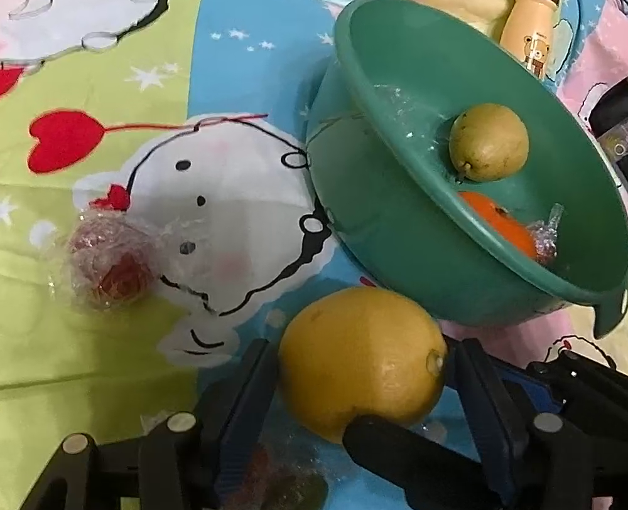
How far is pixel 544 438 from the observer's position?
64mm

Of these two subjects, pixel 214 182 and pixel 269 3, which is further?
pixel 269 3

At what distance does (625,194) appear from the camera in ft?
1.593

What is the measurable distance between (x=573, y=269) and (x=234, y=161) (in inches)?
7.85

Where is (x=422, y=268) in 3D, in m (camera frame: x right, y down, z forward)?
(0.042, 0.005, 0.145)

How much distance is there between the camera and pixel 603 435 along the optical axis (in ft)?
0.332

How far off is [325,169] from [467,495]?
0.136 m

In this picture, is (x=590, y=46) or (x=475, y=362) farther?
(x=590, y=46)

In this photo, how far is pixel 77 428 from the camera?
0.333ft

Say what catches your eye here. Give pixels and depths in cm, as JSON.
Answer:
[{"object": "beige bottle", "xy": [530, 23], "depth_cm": 35.7}, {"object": "wrapped red fruit", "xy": [110, 264], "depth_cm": 11.1}, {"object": "colourful cartoon cloth", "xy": [56, 123], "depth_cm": 15.0}, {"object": "big yellow citrus fruit", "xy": [362, 357], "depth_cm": 10.6}]

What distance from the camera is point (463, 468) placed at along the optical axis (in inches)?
3.20

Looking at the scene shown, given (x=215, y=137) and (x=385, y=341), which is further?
(x=215, y=137)

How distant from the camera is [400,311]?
11.7 cm

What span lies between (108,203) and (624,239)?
0.873 feet

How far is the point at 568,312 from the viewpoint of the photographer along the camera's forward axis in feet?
0.745

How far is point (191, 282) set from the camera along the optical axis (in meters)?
0.145

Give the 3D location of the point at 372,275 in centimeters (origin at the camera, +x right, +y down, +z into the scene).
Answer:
(2.7, 0.9, 17.6)

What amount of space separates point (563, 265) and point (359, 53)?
177mm
